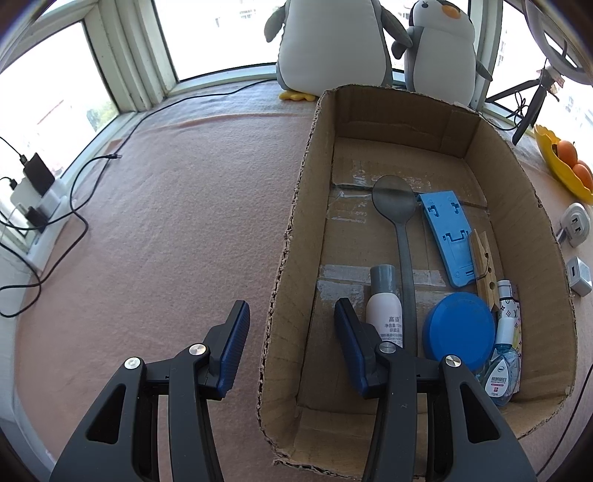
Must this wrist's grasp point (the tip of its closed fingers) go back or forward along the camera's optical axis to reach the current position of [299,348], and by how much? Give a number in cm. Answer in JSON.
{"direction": "back", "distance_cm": 2.5}

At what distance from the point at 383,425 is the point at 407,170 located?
0.663 ft

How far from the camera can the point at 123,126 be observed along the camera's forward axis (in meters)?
0.349

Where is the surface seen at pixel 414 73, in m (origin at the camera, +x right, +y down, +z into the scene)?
(0.191, -0.270, 0.241)

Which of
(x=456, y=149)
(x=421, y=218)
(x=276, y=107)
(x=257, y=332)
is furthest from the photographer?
(x=276, y=107)

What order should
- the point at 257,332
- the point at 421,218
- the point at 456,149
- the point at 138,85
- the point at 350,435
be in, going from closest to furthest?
1. the point at 350,435
2. the point at 257,332
3. the point at 421,218
4. the point at 456,149
5. the point at 138,85

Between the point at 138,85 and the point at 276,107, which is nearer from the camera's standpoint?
the point at 276,107

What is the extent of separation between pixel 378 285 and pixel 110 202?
0.307 metres

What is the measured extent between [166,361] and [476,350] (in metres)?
0.155

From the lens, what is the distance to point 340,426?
0.093m

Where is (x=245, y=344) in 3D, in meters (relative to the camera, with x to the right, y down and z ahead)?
(-0.028, 0.059, 0.128)

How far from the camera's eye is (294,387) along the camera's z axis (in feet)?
0.323

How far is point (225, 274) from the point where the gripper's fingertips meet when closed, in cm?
5.5

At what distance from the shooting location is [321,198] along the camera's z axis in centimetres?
14.8

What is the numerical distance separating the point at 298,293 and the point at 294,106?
0.933ft

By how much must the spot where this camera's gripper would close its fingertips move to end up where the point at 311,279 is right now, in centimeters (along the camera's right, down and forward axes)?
(1.1, -1.7, -0.5)

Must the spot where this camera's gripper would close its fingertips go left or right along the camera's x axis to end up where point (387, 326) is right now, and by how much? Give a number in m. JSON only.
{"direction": "right", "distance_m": 0.048}

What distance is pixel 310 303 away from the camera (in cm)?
12.5

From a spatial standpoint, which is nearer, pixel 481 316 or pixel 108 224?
pixel 481 316

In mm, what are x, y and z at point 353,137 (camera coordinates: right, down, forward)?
(64, -116, 217)

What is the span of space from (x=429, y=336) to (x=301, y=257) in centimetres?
8.4

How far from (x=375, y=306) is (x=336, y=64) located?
0.307 m

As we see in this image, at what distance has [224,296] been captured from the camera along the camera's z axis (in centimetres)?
14.6

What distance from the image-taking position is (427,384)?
61 millimetres

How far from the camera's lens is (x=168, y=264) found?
16.3 cm

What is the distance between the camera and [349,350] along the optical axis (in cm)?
8.6

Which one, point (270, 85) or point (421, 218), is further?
point (270, 85)
